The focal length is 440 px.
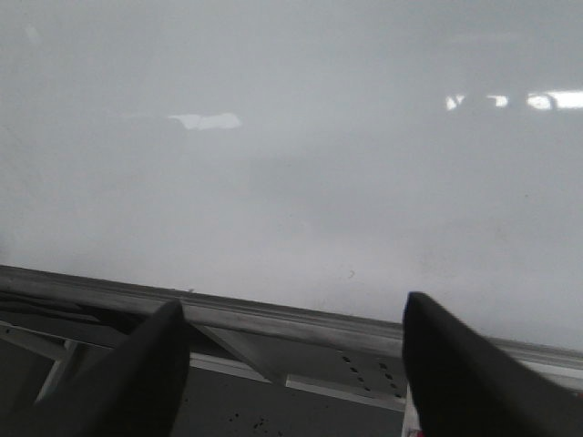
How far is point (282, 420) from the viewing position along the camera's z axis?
104.6 cm

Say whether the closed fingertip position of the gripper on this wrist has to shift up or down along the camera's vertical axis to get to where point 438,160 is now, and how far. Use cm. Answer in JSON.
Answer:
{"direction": "up", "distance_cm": 5.3}

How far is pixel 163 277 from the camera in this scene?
0.921 feet

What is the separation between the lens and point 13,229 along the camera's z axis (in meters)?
0.326

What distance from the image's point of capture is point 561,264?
7.39 inches

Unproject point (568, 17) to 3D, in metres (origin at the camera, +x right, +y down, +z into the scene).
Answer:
(0.098, -0.069, 0.161)

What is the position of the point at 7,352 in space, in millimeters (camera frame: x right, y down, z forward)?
(-734, 367, 1147)

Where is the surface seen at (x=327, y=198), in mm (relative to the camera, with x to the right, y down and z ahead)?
(16, -6, 221)

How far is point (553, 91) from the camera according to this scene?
0.559 feet

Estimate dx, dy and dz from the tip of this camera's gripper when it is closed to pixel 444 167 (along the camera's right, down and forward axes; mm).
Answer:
(64, -50, 77)

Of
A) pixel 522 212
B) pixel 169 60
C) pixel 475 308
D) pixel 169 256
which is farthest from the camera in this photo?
pixel 169 256

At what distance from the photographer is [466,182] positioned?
19.2 cm

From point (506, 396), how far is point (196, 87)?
20.4cm

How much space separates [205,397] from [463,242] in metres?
1.087

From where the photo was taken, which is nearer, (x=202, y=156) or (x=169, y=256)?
(x=202, y=156)

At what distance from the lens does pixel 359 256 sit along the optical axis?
224mm

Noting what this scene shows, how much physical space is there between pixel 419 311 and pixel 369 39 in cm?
13.0

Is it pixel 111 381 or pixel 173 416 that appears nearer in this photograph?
pixel 111 381

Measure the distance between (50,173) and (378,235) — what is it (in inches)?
8.56

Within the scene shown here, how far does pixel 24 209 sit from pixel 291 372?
440 mm

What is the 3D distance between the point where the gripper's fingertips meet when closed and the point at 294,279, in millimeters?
127

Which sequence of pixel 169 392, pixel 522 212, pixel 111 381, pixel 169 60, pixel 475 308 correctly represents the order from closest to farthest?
pixel 111 381 < pixel 169 392 < pixel 522 212 < pixel 475 308 < pixel 169 60

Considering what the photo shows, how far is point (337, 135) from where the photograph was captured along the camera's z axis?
0.209m

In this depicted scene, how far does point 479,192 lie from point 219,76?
135 millimetres

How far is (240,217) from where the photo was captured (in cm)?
24.5

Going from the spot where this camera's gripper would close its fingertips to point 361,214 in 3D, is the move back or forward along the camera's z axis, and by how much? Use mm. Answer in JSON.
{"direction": "forward", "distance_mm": 99}
